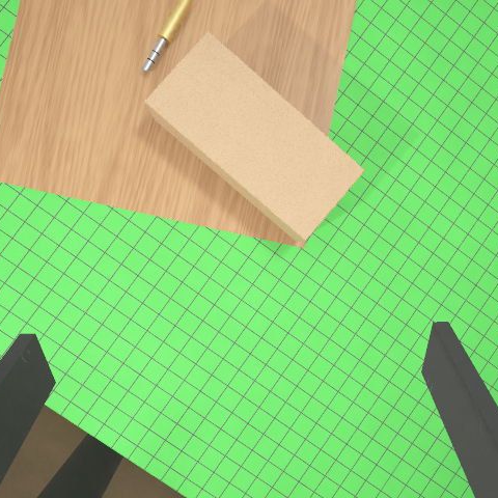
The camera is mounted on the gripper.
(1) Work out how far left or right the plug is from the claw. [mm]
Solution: left: 67 millimeters
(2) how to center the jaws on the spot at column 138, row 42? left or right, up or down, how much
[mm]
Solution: left: 93 millimeters and up: 56 millimeters
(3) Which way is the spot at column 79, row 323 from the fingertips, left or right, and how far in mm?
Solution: left: 140 millimeters
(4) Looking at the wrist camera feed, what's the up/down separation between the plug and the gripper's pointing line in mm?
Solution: up: 64 millimeters
